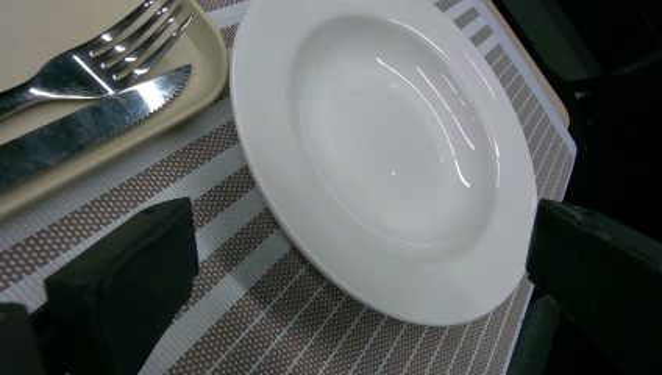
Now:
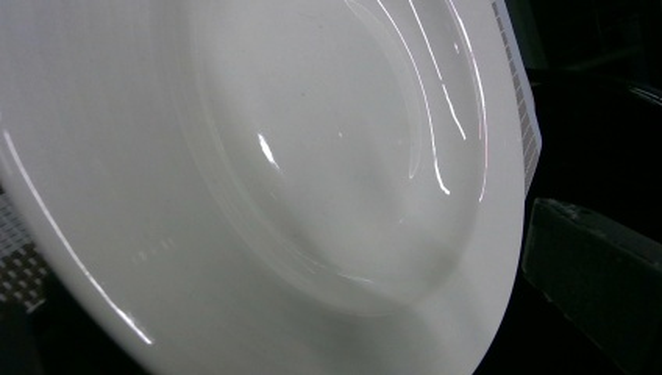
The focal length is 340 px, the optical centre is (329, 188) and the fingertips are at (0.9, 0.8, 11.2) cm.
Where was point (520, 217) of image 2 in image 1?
[532, 205]
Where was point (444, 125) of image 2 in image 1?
[458, 143]
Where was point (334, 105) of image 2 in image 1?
[380, 144]
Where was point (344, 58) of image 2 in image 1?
[383, 117]
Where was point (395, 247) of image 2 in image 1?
[433, 224]
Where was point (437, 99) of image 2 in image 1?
[452, 128]
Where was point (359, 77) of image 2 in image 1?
[395, 125]
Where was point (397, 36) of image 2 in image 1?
[421, 98]
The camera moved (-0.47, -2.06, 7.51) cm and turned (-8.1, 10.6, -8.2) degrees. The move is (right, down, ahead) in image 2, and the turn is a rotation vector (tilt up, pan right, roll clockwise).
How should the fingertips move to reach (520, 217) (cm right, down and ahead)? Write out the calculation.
Same point in image 1: (532, 205)
Lens distortion: small
Without the rotation = (532, 205) rotated by (8.1, -10.6, 8.2) degrees = (453, 180)
Disparity in x = 453 - 520 = -67 px
Pixels from centre = 453 - 329 = 124 px
Depth = (focal length × move right - pixels from centre × move ahead) / disparity = (340 × (-0.47) - 124 × 7.51) / (-67) = (-159.8 - 931.24) / (-67) = -1091.04 / (-67) = 16.3 cm
Right of the camera = (x - centre x) × depth / focal length = (520 - 329) × 16.3 / 340 = 9.2 cm
Down from the camera = (y - centre y) × depth / focal length = (217 - 188) × 16.3 / 340 = 1.4 cm
From the fingertips = (right, down, depth) - fingertips = (9.2, 1.4, 16.3) - (0.9, 0.8, 11.2) = (8.3, 0.6, 5.1) cm
If I closed now, would that point be between the fingertips? no
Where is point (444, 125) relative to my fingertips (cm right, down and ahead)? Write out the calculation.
Same point in image 1: (458, 143)
Lens distortion: small
Without the rotation = (458, 143) rotated by (8.1, -10.6, 8.2) degrees = (401, 111)
Disparity in x = 401 - 444 = -43 px
Pixels from centre = 401 - 329 = 72 px
Depth = (focal length × move right - pixels from centre × move ahead) / disparity = (340 × (-0.47) - 72 × 7.51) / (-43) = (-159.8 - 540.72) / (-43) = -700.52 / (-43) = 16.3 cm
Right of the camera = (x - centre x) × depth / focal length = (444 - 329) × 16.3 / 340 = 5.5 cm
Down from the camera = (y - centre y) × depth / focal length = (125 - 188) × 16.3 / 340 = -3.0 cm
From the fingertips = (right, down, depth) - fingertips = (5.5, -3.0, 16.3) - (0.9, 0.8, 11.2) = (4.6, -3.8, 5.1) cm
If I closed now, would that point be between the fingertips? no
